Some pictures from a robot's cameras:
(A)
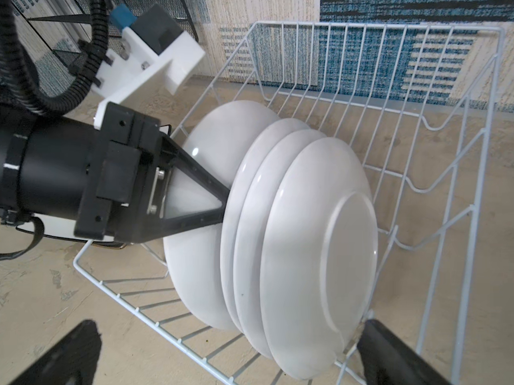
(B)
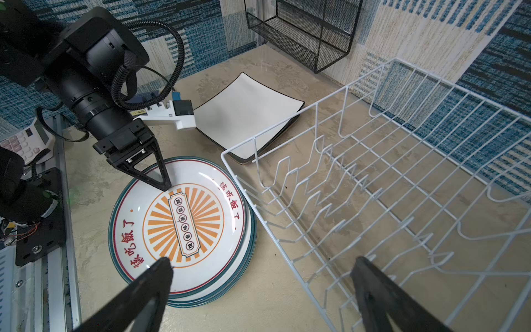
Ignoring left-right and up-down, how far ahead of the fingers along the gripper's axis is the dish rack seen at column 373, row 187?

0.252 m

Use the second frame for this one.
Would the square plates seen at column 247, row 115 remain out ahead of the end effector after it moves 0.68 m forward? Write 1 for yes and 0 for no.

0

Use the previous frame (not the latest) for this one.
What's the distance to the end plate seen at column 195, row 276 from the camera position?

0.205 m

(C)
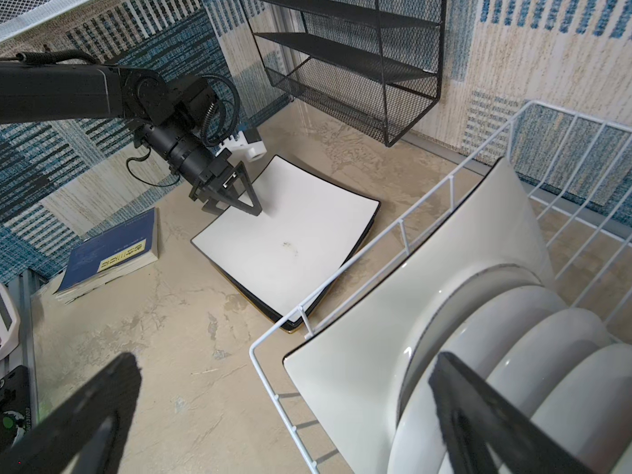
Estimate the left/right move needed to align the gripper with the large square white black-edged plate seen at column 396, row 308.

right 0.069 m

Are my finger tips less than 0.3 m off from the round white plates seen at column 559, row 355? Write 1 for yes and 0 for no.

1

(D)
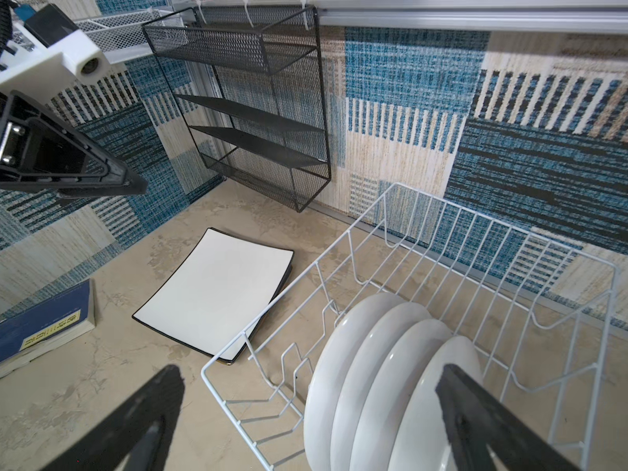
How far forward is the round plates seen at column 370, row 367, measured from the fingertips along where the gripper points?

0.097 m

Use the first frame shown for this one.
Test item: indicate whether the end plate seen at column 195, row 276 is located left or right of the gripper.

left

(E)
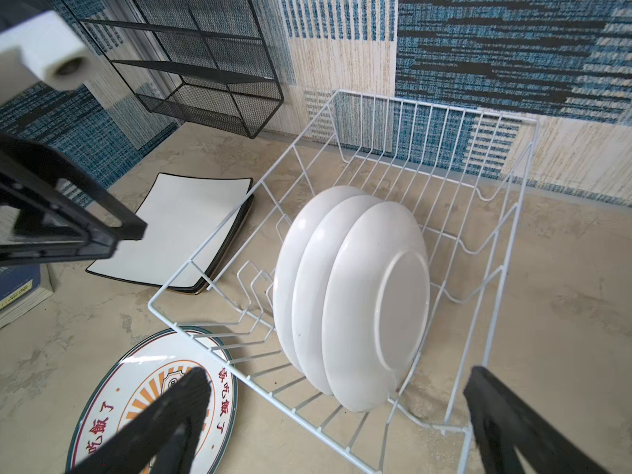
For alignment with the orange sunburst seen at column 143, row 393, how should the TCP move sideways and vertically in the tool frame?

left 0.252 m; down 0.245 m

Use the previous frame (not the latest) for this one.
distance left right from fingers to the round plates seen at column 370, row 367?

right 0.055 m

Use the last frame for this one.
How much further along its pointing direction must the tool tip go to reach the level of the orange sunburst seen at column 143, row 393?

0.165 m

